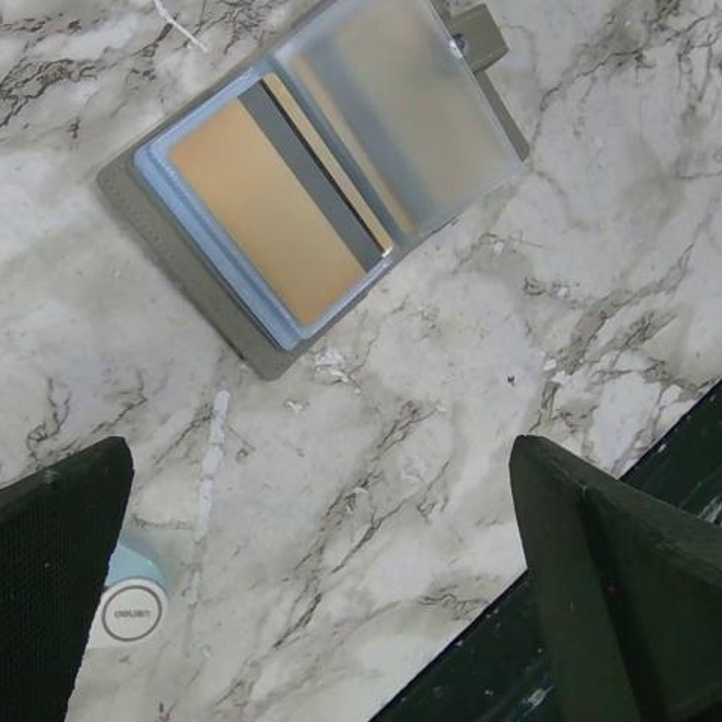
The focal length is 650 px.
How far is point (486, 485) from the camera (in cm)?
32.7
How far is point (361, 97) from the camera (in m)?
0.264
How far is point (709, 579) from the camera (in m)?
0.070
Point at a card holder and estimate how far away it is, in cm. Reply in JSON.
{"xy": [282, 191], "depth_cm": 25.6}
